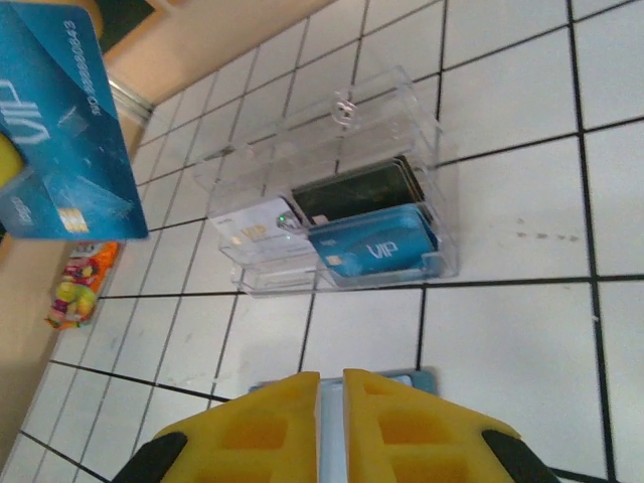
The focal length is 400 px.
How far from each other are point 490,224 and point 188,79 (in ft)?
2.21

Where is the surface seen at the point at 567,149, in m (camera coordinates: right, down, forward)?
(0.159, -0.062, 0.255)

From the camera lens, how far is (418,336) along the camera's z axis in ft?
0.87

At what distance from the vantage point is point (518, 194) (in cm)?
26.3

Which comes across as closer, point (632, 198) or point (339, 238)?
point (632, 198)

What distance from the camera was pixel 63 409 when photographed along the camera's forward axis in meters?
0.52

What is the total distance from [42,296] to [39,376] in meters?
0.13

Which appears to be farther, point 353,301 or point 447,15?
point 447,15

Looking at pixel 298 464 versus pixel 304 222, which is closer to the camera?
pixel 298 464

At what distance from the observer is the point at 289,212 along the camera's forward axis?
0.30 m

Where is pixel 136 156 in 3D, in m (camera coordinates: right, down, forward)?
(-0.348, -0.168, 0.742)

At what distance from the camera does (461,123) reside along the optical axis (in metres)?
0.32

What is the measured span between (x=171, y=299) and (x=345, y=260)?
0.872 ft

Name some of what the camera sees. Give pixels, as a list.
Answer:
- clear tray (393, 102)

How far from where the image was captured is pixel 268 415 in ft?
0.23

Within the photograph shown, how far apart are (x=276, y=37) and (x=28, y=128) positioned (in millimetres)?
528

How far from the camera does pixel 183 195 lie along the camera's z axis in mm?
559

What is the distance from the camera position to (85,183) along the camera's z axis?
0.464 ft
